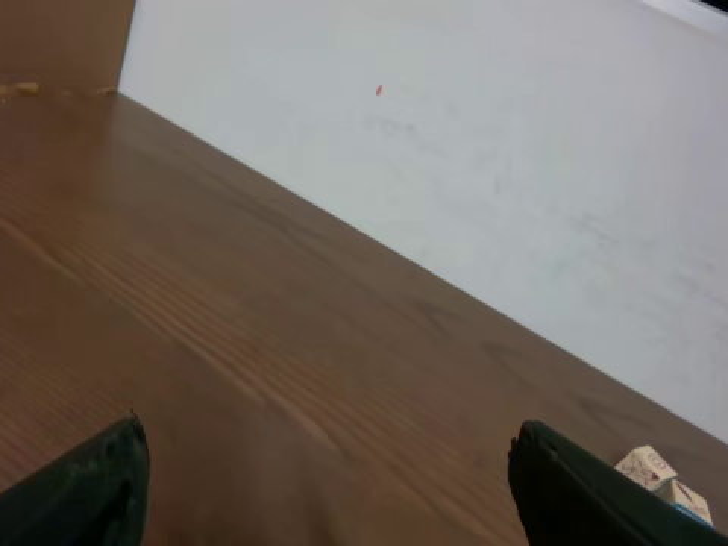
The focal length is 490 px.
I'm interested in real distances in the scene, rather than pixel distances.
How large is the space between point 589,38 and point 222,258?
42.3 cm

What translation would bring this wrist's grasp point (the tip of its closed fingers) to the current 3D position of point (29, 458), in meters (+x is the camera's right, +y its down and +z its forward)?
(-0.160, 0.059, 0.139)

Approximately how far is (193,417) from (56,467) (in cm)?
24.5

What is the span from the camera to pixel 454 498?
340mm

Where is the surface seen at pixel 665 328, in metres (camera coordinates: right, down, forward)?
(0.337, 0.062, 0.574)

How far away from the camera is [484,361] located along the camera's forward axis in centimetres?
50.9

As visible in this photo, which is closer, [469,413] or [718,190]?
[469,413]

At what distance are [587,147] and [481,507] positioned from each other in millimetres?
384

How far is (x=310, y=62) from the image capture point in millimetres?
591

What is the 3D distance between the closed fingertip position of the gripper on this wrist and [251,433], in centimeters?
23.2

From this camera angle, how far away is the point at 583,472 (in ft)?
0.244

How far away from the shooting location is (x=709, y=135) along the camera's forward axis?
50.4 cm

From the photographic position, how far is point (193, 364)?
1.088 feet

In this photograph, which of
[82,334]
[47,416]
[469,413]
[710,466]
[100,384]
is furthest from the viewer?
[710,466]

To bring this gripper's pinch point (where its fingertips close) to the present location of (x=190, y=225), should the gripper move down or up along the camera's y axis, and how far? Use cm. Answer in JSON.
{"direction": "up", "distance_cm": 8.1}

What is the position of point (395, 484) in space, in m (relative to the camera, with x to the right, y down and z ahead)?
(0.020, 0.140, 0.326)

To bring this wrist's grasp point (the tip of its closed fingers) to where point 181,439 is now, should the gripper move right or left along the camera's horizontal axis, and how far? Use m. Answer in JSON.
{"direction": "left", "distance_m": 0.100}

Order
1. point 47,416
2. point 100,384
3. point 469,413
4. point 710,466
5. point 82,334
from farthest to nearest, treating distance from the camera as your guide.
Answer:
point 710,466
point 469,413
point 82,334
point 100,384
point 47,416

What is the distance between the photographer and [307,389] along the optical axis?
36.2 cm

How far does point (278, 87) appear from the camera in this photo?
0.612m

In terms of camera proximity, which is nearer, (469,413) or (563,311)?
(469,413)

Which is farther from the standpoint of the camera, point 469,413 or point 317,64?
point 317,64

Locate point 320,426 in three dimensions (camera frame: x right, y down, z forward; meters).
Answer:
(-0.030, 0.106, 0.338)

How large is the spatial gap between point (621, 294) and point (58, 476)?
0.608m

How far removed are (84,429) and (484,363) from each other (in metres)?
0.369

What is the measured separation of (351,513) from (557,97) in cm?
45.5

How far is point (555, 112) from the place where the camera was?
535 mm
